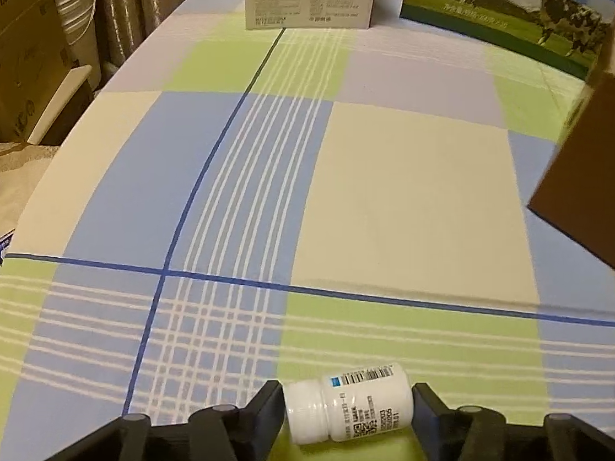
In real life, the pill bottle at (x=363, y=402) is about four centimetres long.
Looking at the brown cardboard box at (x=36, y=64) and the pill bottle at (x=363, y=402), what sits nearer the lens is the pill bottle.
